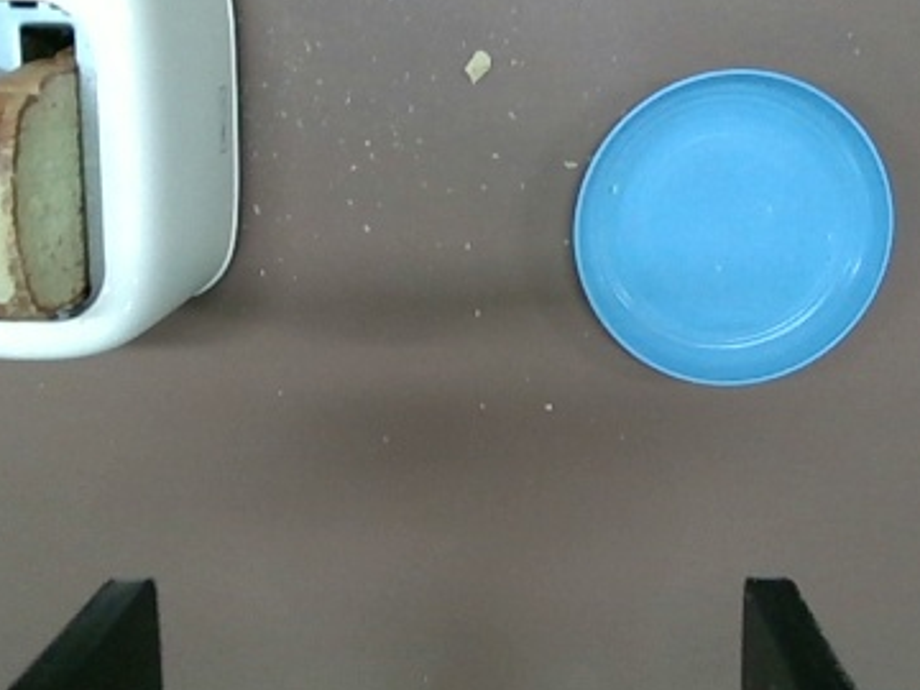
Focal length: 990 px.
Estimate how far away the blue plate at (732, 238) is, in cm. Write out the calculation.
Real size ~ 19.8 cm
Edge pixels: (620, 341), (848, 114)
Size in pixels = sqrt((848 - 620)**2 + (341 - 114)**2) = 322 px
Depth = focal length * real size / size in pixels = 990 * 19.8 / 322 = 60.9 cm
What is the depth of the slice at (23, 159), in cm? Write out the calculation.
Real size ~ 10.4 cm
Edge pixels: (19, 70), (32, 317)
Size in pixels = sqrt((32 - 19)**2 + (317 - 70)**2) = 247 px
Depth = focal length * real size / size in pixels = 990 * 10.4 / 247 = 41.7 cm
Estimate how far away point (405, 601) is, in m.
0.678
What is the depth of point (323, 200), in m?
0.625
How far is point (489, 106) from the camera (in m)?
0.616
